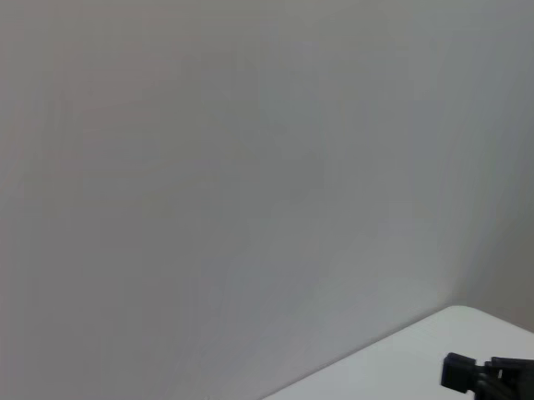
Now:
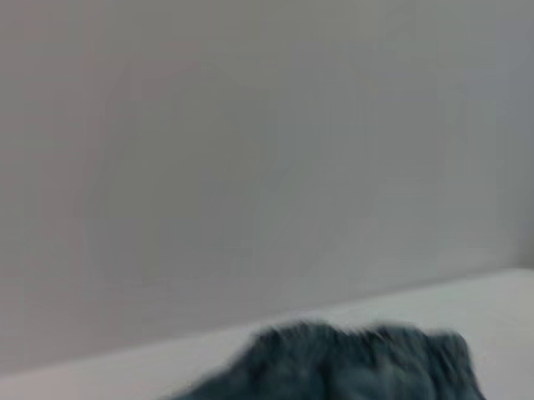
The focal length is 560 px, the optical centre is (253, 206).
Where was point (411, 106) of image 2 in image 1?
[381, 196]
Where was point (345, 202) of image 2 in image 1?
[317, 301]
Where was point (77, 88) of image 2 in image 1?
[31, 250]
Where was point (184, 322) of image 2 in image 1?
out of view
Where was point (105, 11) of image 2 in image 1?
[62, 161]
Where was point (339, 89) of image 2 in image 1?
[313, 193]
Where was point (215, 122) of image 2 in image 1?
[186, 251]
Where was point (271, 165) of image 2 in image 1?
[245, 282]
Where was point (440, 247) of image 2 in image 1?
[403, 322]
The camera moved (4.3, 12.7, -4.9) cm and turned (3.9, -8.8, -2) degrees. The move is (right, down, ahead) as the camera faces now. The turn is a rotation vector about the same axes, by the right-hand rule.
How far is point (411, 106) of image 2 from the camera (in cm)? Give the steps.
In image 1: (381, 196)
Lens distortion: small
Without the rotation = (381, 196) rotated by (-3.9, 8.8, 2) degrees = (475, 241)
Parallax in y = 241 − 106 = 135 px
Pixels from centre = 241 − 206 = 35 px
Depth = (focal length × move down − pixels from centre × move ahead) / parallax = (560 × 12.7 − 35 × (-4.9)) / 135 = (7112 − (-171.5)) / 135 = 7283.5 / 135 = 54.0 cm
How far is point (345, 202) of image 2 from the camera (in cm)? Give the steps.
In image 1: (317, 301)
Lens distortion: small
Without the rotation = (317, 301) rotated by (-3.9, 8.8, 2) degrees = (404, 348)
Parallax in y = 348 − 202 = 146 px
Pixels from centre = 348 − 206 = 142 px
Depth = (focal length × move down − pixels from centre × move ahead) / parallax = (560 × 12.7 − 142 × (-4.9)) / 146 = (7112 − (-695.8)) / 146 = 7807.8 / 146 = 53.5 cm
